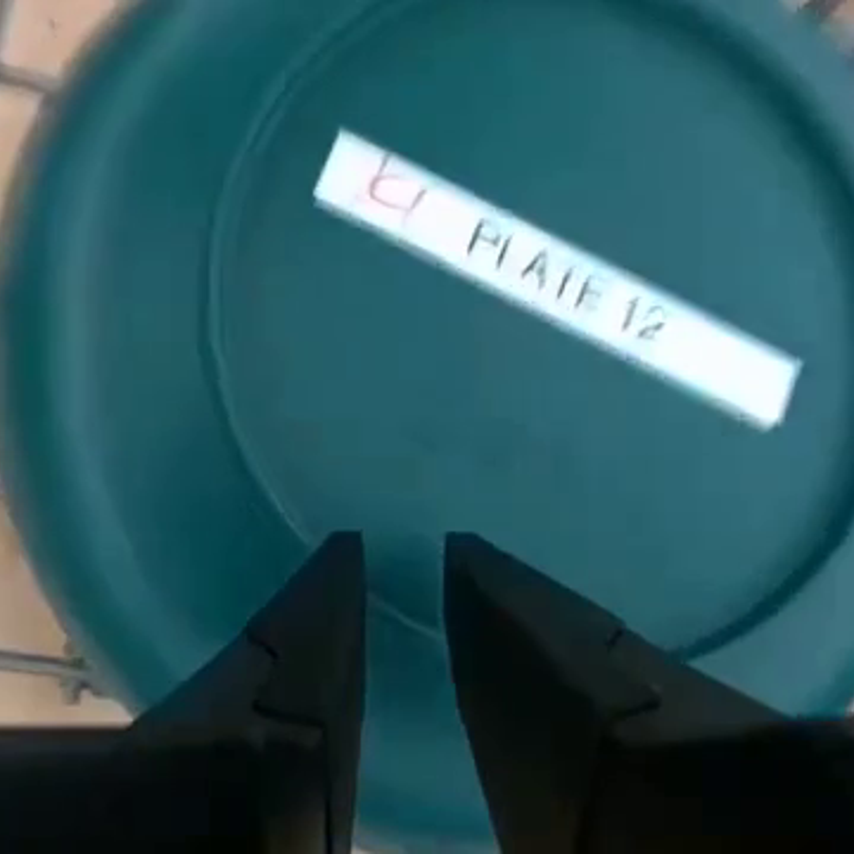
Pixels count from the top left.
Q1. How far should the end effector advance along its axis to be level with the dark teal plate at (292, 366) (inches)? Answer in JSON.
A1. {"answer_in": 1.2}

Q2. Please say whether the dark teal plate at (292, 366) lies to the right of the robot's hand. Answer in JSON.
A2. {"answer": false}

